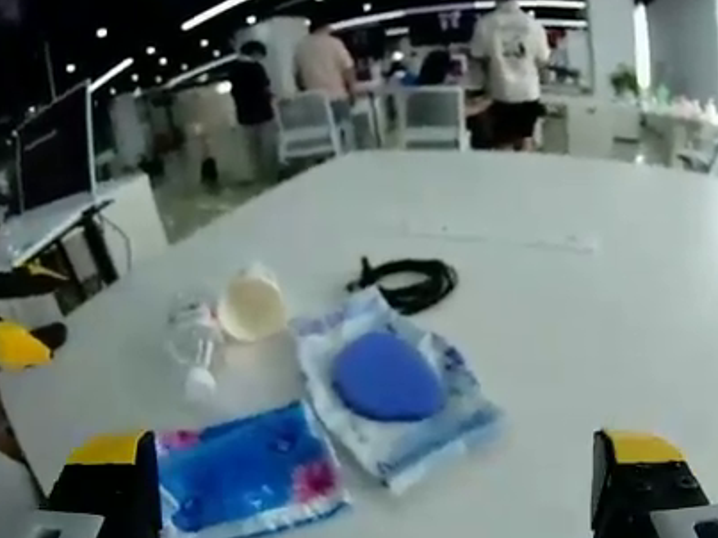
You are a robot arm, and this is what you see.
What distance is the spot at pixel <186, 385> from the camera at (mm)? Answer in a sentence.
Looking through the camera, the spot at pixel <186, 385> is about 292 millimetres away.

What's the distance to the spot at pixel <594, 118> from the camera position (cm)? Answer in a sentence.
The spot at pixel <594, 118> has a depth from the camera of 235.6 centimetres.

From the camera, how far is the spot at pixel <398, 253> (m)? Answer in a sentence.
Measured from the camera, the spot at pixel <398, 253> is 0.514 metres away.

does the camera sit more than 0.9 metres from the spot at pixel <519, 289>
no

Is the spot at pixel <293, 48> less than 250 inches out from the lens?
yes

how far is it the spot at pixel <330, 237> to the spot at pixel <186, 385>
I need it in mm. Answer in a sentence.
The spot at pixel <330, 237> and the spot at pixel <186, 385> are 356 millimetres apart.

